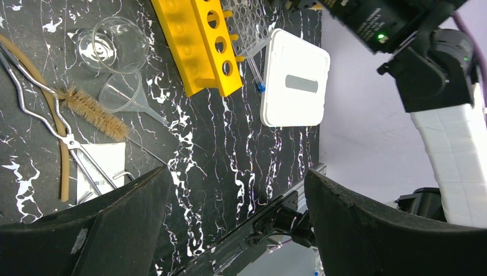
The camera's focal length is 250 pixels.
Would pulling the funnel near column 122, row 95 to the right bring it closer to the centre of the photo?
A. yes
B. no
A
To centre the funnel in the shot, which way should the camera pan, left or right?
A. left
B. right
A
